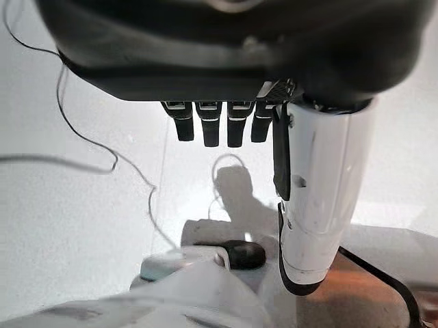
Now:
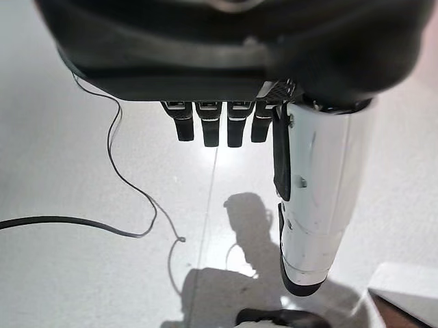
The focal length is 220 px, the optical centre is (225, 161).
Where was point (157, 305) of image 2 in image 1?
[120, 247]
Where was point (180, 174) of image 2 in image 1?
[134, 133]
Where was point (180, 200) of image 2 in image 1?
[136, 158]
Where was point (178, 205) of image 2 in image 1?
[135, 162]
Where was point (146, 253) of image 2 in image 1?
[107, 206]
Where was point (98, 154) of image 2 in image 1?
[48, 116]
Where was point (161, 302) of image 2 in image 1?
[124, 245]
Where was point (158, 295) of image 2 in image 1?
[121, 239]
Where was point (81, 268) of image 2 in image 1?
[45, 224]
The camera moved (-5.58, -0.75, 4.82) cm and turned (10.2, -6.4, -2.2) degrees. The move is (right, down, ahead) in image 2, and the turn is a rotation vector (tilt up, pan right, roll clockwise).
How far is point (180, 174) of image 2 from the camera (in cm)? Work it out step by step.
In image 1: (134, 133)
Lens distortion: small
With the camera's turn undone = (134, 133) rotated by (-10.2, 6.4, 2.2) degrees = (163, 170)
Disparity in x = 163 - 180 = -17 px
Pixels from centre = 163 - 225 = -62 px
Depth = (focal length * move right - pixels from centre * move ahead) / disparity = (220 * (-5.58) - (-62) * 4.82) / (-17) = (-1227.6 - (-298.84)) / (-17) = -928.76 / (-17) = 54.6 cm
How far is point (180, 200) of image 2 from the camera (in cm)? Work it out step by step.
In image 1: (136, 158)
Lens distortion: small
With the camera's turn undone = (136, 158) rotated by (-10.2, 6.4, 2.2) degrees = (162, 194)
Disparity in x = 162 - 180 = -18 px
Pixels from centre = 162 - 225 = -63 px
Depth = (focal length * move right - pixels from centre * move ahead) / disparity = (220 * (-5.58) - (-63) * 4.82) / (-18) = (-1227.6 - (-303.66)) / (-18) = -923.94 / (-18) = 51.3 cm
